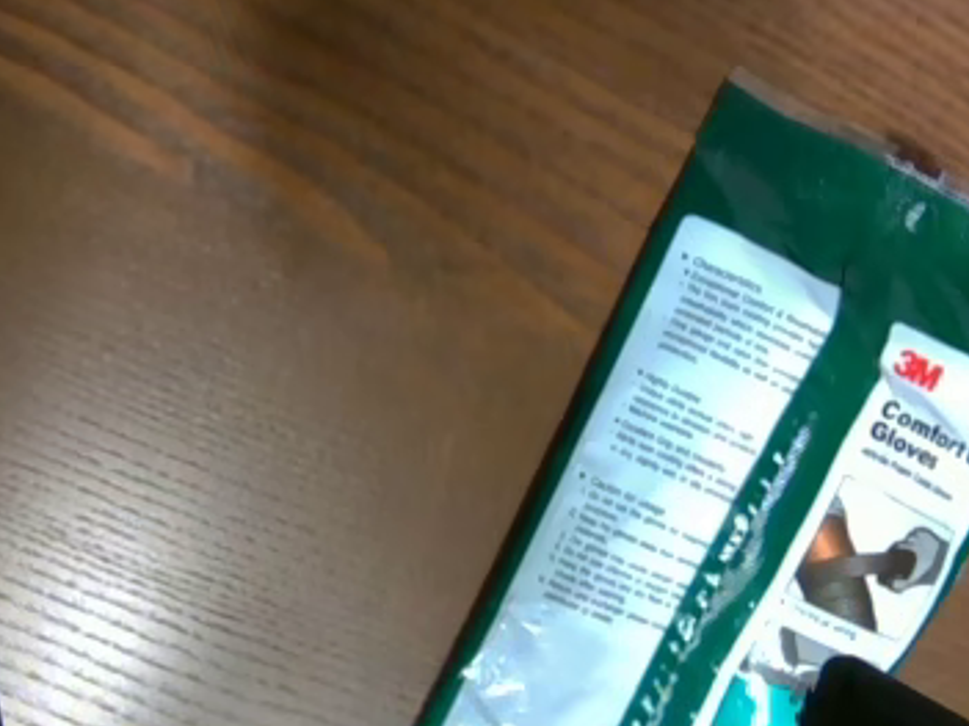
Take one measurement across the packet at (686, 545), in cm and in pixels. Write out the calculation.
Physical size ~ 12.6 cm
Edge pixels: (538, 471), (901, 653)
Apparent size = sqrt((901 - 538)**2 + (653 - 471)**2) = 406 px
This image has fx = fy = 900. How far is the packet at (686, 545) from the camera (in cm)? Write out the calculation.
Distance = focal length * physical size / apparent size = 900 * 12.6 / 406 = 27.9 cm
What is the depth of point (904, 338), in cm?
25.7
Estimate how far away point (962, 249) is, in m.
0.261
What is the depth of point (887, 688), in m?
0.079
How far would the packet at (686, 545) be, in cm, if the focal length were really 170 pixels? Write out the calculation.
Distance = focal length * physical size / apparent size = 170 * 12.6 / 406 = 5.3 cm
